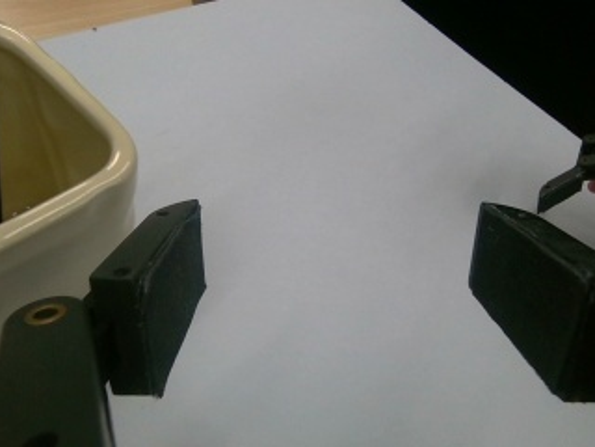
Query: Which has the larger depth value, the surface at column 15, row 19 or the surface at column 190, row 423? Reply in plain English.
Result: The surface at column 15, row 19 is further.
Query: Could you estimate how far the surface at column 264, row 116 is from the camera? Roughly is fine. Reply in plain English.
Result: It's roughly 13 inches from the lens.
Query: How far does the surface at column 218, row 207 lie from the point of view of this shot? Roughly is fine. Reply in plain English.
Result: Looks like 10 inches.
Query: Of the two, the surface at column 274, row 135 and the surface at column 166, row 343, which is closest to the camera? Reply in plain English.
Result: Closer: the surface at column 166, row 343
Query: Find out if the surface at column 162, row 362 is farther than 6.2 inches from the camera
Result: No
